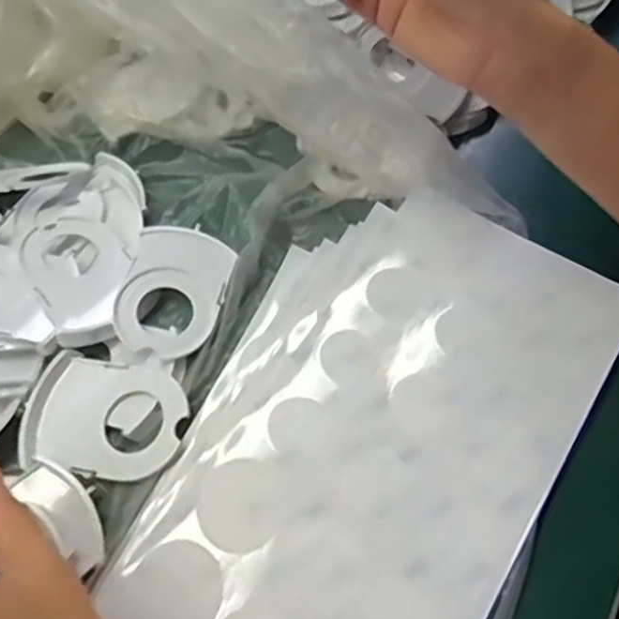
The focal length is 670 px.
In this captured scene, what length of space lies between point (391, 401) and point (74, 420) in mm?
159

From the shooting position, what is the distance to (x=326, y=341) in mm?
360

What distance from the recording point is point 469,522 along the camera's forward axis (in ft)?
1.038

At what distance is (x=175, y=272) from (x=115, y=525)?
128 millimetres

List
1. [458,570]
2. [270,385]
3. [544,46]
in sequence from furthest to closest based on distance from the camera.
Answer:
1. [270,385]
2. [458,570]
3. [544,46]

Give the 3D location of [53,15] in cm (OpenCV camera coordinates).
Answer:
(-15.8, -18.1, 39.4)

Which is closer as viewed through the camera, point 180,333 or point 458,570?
point 458,570

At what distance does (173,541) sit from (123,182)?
0.208 meters

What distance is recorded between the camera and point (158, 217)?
40.8 centimetres

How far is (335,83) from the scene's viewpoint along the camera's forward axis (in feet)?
1.206

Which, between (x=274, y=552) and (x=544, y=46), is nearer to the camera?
(x=544, y=46)

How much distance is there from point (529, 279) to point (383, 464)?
0.126 meters

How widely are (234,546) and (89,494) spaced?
0.236 ft

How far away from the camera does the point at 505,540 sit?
312 mm

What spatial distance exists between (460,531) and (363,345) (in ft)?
0.319

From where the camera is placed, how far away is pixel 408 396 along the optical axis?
0.343 m

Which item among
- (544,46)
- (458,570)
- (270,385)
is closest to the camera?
(544,46)

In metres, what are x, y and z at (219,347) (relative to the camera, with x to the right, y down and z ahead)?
(-0.047, 0.018, 0.365)

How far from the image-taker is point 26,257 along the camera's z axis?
1.218ft

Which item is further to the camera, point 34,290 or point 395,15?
point 34,290

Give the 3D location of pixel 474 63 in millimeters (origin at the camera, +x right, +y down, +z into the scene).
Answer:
(76, -112, 291)

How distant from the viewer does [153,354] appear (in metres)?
0.359

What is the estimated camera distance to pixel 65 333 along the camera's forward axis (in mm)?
356
